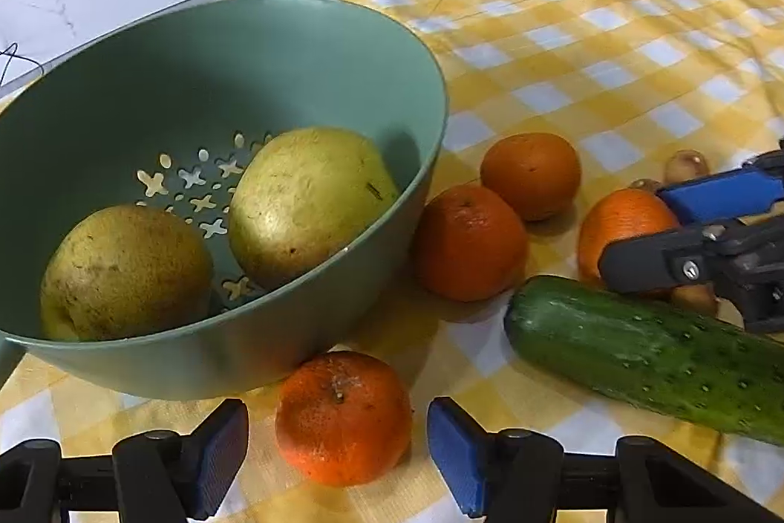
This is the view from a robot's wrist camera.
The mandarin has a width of 0.042 m.
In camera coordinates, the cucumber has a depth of 0.154 m.
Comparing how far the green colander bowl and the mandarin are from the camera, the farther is the green colander bowl.
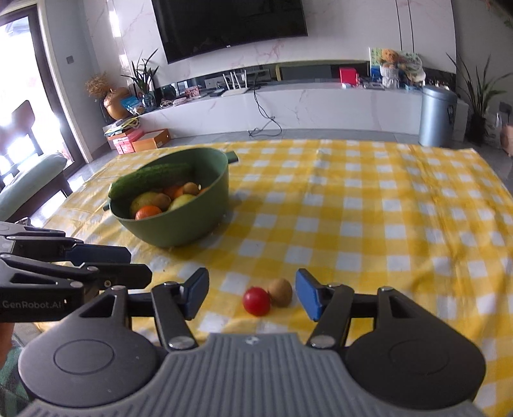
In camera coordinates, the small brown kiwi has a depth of 0.234 m.
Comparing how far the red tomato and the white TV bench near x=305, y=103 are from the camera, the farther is the white TV bench.
